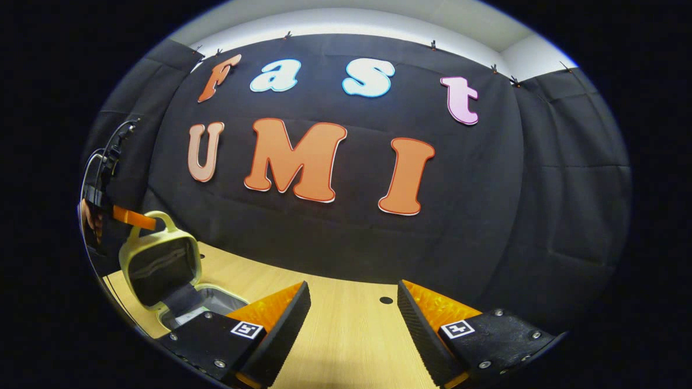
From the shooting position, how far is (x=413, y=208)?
2.089ft

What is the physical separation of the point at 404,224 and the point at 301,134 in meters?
0.517

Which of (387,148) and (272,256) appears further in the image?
(272,256)

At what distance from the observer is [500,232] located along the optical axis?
614 millimetres

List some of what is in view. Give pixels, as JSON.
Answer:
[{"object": "lid", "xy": [162, 266]}]

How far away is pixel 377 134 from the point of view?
0.601 metres

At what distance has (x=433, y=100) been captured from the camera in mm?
566

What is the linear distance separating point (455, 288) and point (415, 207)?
529 millimetres

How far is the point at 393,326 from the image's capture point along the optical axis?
1.409 ft

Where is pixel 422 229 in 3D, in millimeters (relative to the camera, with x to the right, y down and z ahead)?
(284, 146, 648)

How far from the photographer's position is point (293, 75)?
0.592 m

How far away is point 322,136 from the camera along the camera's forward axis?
0.606 meters

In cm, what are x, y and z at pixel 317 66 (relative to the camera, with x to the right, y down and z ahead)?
(-12.1, -58.6, 58.2)

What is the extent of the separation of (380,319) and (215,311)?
1.712 ft

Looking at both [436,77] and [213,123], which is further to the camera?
[213,123]

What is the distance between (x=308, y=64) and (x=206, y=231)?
97.0 centimetres

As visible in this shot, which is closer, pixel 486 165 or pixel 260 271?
pixel 486 165

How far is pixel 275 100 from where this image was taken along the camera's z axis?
60.5 centimetres
